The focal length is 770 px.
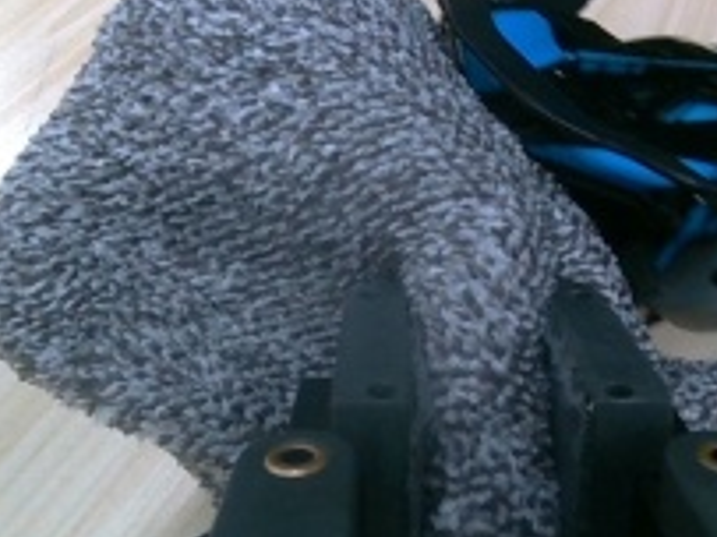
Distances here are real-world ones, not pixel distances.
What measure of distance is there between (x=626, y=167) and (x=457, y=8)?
0.148 feet

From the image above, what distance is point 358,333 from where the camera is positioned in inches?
3.15

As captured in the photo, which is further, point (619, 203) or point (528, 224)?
point (619, 203)

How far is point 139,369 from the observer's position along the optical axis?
97 mm

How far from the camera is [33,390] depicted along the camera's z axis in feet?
0.667

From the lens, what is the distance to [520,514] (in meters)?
0.075

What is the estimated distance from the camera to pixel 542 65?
0.137 metres

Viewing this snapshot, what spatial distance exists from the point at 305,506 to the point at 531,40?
4.22 inches

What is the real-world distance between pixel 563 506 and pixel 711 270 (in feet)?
0.206

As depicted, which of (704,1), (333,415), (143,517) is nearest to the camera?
(333,415)

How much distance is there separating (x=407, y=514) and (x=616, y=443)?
0.067 ft

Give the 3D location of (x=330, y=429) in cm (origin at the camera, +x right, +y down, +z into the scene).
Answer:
(-0.3, 1.5, 7.1)

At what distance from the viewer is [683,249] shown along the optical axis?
0.124 meters

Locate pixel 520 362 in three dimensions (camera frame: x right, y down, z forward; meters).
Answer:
(0.018, 0.010, 0.082)

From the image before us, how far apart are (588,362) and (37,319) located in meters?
0.070

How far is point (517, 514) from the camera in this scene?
0.075 meters

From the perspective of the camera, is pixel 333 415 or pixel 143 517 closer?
pixel 333 415

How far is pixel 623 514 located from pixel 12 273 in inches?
3.17

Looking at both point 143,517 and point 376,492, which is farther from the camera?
point 143,517

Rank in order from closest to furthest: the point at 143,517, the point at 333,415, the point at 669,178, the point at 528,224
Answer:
1. the point at 333,415
2. the point at 528,224
3. the point at 669,178
4. the point at 143,517

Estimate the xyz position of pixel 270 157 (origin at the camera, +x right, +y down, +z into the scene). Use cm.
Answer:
(-1.1, -1.3, 9.4)

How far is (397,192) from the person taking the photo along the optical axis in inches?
3.59

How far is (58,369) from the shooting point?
0.102 metres
